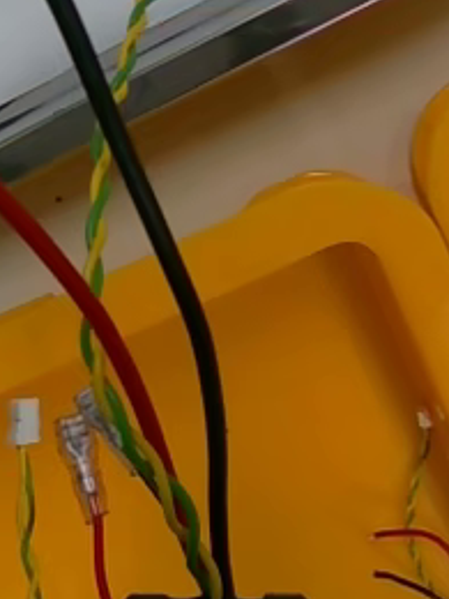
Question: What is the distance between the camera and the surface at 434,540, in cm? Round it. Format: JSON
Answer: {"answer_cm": 30}

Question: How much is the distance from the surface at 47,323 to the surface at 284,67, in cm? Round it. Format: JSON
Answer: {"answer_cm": 11}

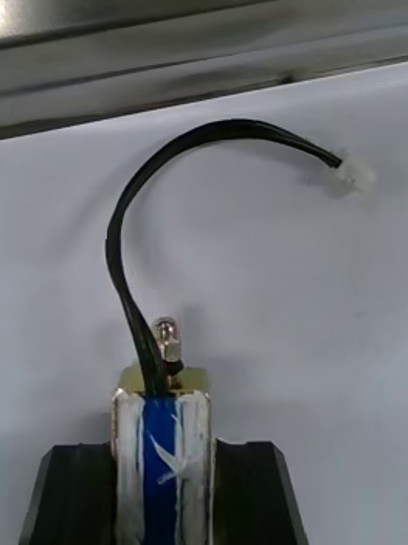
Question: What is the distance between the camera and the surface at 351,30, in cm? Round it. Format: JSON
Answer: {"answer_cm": 9}

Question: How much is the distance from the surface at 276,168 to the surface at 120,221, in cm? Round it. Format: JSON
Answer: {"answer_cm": 3}

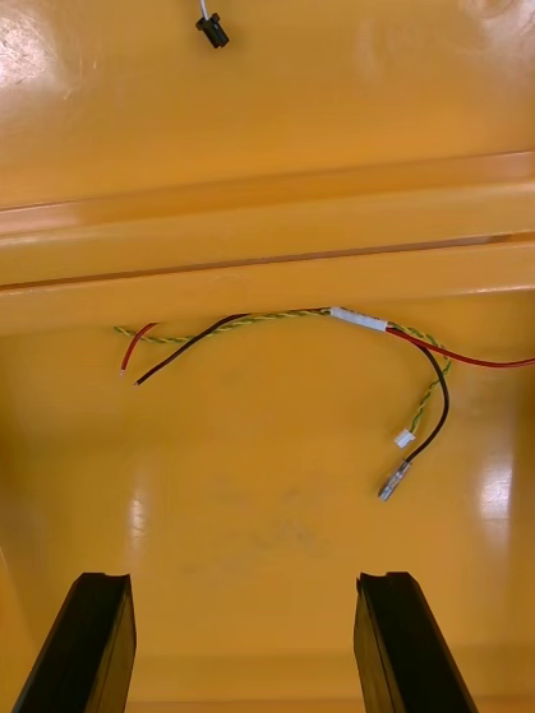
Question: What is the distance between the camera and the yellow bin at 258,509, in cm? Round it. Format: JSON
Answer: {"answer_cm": 26}

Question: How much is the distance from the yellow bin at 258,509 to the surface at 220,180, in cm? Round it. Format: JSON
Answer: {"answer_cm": 16}

